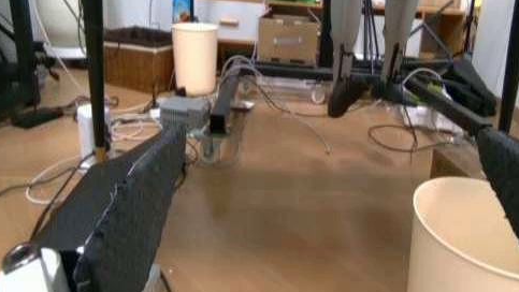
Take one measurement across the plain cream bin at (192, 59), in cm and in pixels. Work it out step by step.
Real span ~ 21.3 cm
Endpoints: (174, 59), (216, 59)
Apparent span = 216 - 174 = 42 px
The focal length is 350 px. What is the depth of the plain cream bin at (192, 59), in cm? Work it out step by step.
Distance = focal length * real span / apparent span = 350 * 21.3 / 42 = 177.5 cm
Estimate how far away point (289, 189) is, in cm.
111.8
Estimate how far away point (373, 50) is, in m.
2.241
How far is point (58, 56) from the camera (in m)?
2.089
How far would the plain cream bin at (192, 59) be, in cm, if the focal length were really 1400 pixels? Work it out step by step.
Distance = focal length * real span / apparent span = 1400 * 21.3 / 42 = 710.0 cm
